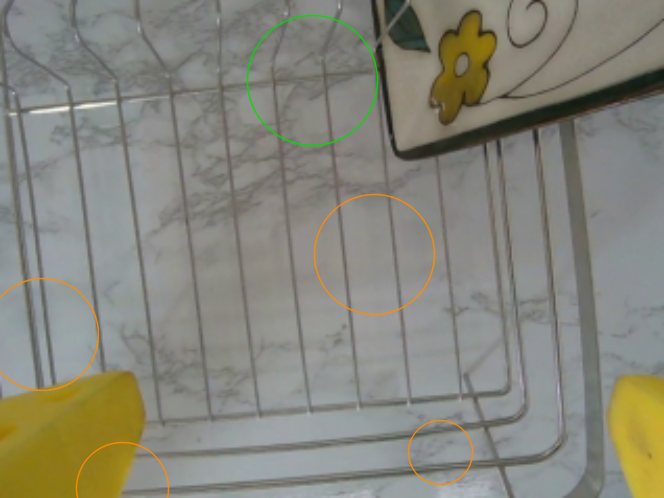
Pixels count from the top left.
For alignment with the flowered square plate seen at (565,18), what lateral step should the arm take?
0.063 m to the right, roughly.

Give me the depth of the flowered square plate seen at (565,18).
It's roughly 0.158 m from the lens.

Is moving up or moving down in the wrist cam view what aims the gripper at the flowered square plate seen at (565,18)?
Shift up.

